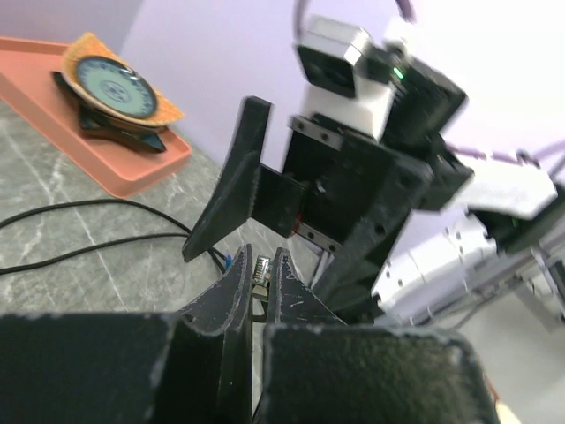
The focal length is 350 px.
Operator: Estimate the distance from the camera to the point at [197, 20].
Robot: It's about 77.4 cm away.
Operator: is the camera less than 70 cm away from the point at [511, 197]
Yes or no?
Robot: Yes
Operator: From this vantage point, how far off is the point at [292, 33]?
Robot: Depth: 73.2 cm.
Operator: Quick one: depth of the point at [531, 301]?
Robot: 76.8 cm.
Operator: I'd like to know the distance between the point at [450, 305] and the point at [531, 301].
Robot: Roughly 16.8 cm.
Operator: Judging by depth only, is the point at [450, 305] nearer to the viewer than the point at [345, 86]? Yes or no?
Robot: No
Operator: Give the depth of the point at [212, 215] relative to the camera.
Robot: About 23.2 cm from the camera.
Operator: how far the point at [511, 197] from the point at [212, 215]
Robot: 36.7 cm or so.
